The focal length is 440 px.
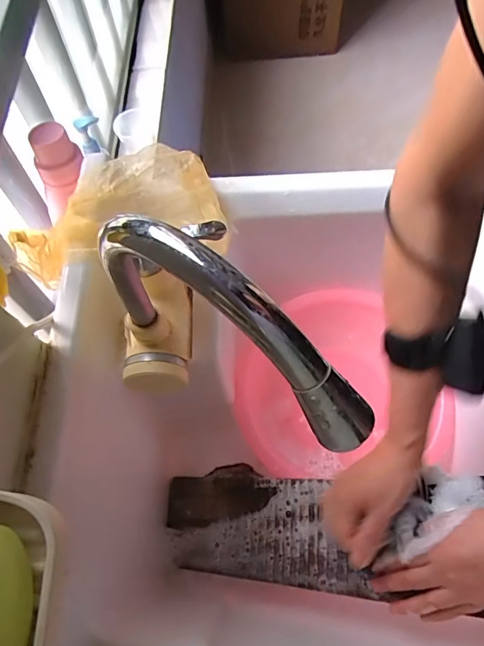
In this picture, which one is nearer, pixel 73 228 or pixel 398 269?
pixel 398 269

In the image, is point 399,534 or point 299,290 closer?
point 399,534

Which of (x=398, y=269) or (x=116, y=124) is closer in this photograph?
(x=398, y=269)

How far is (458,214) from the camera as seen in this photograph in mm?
345

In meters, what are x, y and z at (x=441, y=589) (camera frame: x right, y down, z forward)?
(0.189, 0.253, 0.399)

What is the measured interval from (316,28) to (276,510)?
1831 millimetres

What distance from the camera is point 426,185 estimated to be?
33.1 centimetres

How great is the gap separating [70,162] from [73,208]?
9.1 cm

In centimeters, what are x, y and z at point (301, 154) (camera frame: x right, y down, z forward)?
(24.6, -68.8, 191.6)

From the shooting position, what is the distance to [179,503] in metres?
0.637

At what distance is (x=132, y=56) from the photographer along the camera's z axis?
103.7 cm

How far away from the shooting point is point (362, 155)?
6.440ft

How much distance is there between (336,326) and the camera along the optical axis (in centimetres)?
70.9

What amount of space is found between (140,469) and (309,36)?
5.832 ft

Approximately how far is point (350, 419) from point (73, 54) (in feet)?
2.797

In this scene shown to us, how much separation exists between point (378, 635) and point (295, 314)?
437mm

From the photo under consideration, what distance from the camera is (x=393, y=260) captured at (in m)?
0.379

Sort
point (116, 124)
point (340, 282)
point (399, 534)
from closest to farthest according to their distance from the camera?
point (399, 534)
point (340, 282)
point (116, 124)

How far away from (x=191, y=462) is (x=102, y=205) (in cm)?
41.6

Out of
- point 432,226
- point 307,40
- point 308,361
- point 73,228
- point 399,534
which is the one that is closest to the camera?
point 308,361

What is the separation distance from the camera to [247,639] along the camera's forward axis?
438 mm

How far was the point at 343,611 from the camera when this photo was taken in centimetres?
52.4

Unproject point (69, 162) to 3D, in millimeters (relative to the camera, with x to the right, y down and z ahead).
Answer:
(-211, -193, 555)
